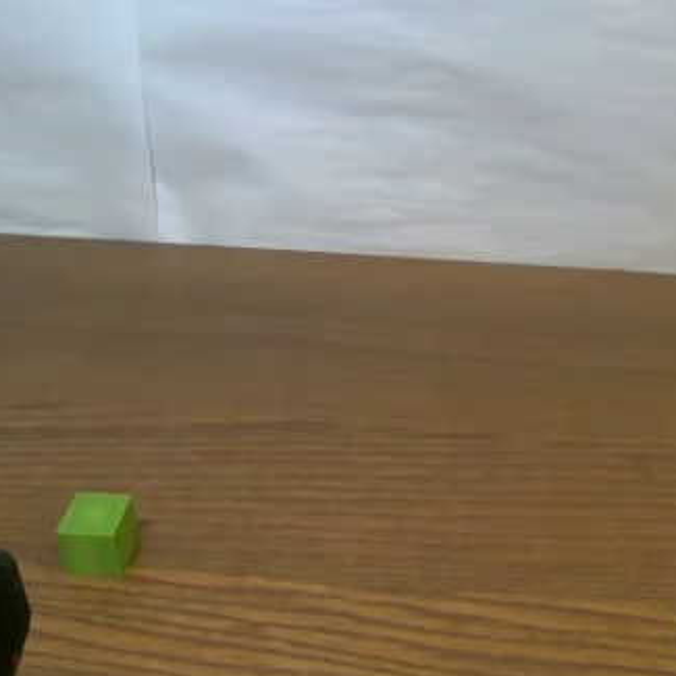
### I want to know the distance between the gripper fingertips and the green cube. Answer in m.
About 0.237 meters

